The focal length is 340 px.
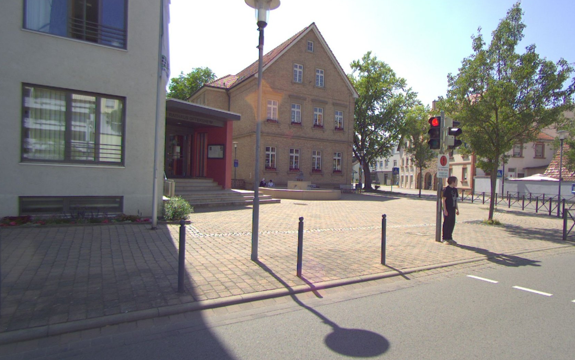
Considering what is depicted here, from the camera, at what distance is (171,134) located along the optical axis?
68.5ft

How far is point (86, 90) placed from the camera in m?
9.67

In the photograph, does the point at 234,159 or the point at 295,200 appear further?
the point at 234,159

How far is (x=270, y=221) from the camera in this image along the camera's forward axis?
10.5 meters

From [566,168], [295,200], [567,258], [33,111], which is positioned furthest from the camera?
[566,168]

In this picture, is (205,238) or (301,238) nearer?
(205,238)

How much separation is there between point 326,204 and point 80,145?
10.6m

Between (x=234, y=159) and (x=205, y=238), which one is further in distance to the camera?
(x=234, y=159)

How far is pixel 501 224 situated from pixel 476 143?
3.03 metres

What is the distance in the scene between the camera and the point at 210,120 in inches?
681

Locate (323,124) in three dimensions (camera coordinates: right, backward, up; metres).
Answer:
(3.57, -33.48, 5.28)

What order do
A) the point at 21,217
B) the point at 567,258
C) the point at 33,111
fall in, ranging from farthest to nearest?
the point at 33,111
the point at 21,217
the point at 567,258

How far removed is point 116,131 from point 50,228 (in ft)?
11.9

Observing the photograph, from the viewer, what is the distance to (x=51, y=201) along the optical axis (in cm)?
998

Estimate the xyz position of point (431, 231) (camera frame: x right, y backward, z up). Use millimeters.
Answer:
(4268, -9855, -1465)

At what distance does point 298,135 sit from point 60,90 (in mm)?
23635

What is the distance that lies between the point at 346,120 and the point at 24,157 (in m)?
29.2

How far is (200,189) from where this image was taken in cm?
1520

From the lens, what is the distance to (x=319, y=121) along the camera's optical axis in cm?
3350

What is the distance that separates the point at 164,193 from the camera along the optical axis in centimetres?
1219

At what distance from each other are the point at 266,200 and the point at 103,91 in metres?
8.75

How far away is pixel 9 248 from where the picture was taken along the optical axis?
598 cm

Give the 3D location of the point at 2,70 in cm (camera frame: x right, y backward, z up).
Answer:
(-703, -867, 259)
